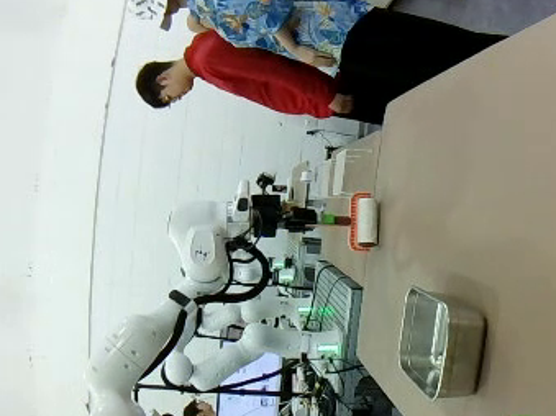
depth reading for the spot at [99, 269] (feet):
13.9
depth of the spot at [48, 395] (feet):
13.6
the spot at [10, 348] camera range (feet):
13.6
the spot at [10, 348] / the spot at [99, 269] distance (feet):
3.1
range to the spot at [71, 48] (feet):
13.8
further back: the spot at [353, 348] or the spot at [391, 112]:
spot at [353, 348]
